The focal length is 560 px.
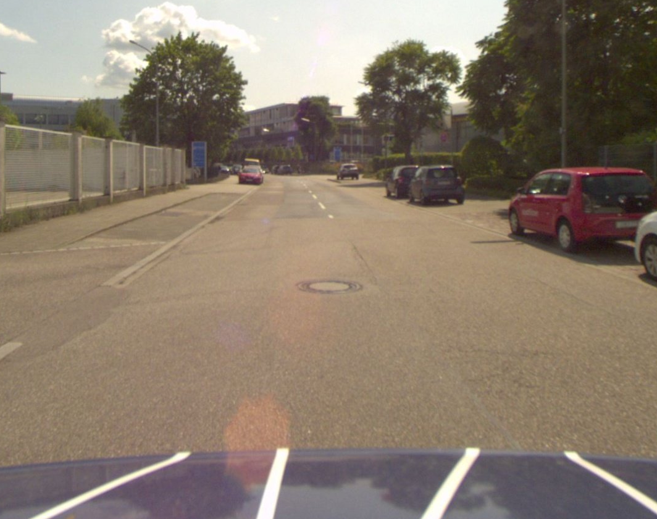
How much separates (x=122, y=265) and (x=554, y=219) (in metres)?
7.77

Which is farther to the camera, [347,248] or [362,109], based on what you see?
[362,109]

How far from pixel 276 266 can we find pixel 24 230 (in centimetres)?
707

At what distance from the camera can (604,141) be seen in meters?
19.4

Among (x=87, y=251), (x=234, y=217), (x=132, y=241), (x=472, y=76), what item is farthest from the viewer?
(x=472, y=76)

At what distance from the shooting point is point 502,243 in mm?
12563

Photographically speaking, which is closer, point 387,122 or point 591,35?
point 591,35

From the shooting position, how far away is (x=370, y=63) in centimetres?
4728

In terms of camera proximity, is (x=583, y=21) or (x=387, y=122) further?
(x=387, y=122)

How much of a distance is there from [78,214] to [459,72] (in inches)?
1607

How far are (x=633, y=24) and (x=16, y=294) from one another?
2294cm

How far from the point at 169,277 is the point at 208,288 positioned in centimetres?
110

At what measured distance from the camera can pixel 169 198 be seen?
81.4 ft

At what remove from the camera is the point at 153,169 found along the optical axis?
2488 centimetres

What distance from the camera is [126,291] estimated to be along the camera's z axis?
7754 mm

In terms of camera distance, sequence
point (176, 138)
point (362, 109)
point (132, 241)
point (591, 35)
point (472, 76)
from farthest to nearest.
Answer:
point (362, 109), point (176, 138), point (472, 76), point (591, 35), point (132, 241)

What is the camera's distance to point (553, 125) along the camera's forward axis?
71.9 ft

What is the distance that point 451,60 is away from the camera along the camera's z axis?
1817 inches

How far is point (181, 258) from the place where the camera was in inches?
404

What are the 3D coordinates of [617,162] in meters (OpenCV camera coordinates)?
(9.46, -3.29, 19.14)

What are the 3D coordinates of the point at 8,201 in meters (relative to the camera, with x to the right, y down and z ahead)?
(-7.15, -1.27, 11.92)

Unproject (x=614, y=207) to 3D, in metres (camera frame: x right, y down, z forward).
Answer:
(4.69, -0.92, 9.70)

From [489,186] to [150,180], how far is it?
16284 mm
